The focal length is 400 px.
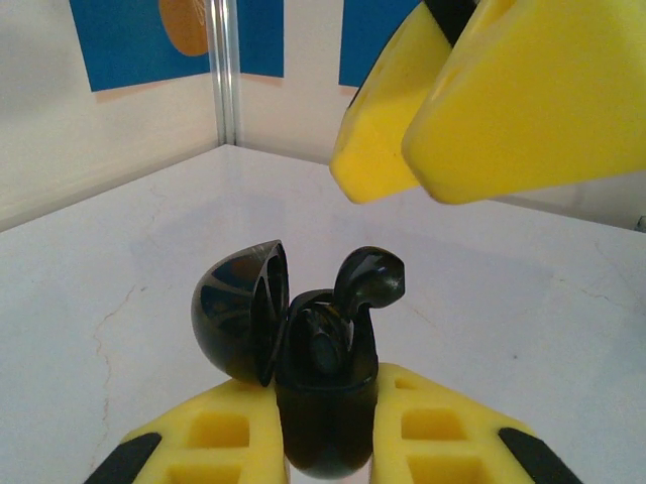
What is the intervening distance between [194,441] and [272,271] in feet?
0.13

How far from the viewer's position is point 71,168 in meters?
0.55

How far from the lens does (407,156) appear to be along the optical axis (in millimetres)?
70

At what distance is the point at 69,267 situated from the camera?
0.40 meters

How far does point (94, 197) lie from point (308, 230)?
1.015ft

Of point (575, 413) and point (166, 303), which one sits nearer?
point (575, 413)

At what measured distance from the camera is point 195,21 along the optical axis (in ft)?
2.24

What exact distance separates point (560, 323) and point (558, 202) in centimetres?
32.3

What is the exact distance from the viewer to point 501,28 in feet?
0.19

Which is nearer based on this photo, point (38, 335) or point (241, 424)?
point (241, 424)

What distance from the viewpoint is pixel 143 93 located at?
0.62 metres

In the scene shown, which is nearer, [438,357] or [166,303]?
[438,357]

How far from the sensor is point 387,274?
8.1 cm

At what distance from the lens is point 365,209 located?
0.55m

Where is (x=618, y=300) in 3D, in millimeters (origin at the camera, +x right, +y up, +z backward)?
(294, -59, -391)

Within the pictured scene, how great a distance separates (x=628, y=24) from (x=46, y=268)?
1.570 ft

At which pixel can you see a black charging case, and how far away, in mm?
[323, 403], 68 mm

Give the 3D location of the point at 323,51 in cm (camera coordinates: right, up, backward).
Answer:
(0.0, 32.5, -67.7)
